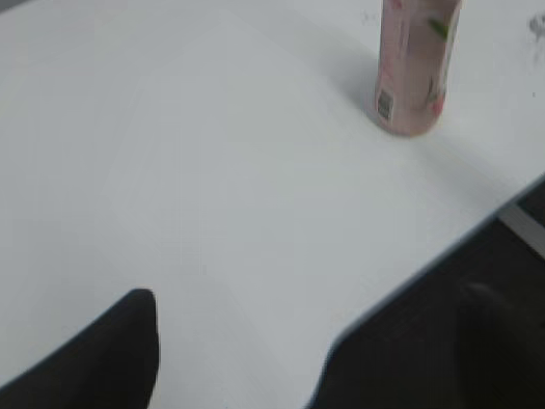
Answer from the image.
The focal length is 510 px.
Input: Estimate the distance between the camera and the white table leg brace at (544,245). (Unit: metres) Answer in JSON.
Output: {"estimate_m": 1.208}
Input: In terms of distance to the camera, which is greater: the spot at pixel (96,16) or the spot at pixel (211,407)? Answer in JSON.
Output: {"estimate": "spot at pixel (96,16)"}
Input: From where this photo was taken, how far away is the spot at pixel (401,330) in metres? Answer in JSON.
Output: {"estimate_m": 1.150}
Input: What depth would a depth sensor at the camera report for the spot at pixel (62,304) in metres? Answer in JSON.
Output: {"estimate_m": 0.397}
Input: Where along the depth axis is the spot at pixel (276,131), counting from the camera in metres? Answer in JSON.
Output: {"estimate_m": 0.478}
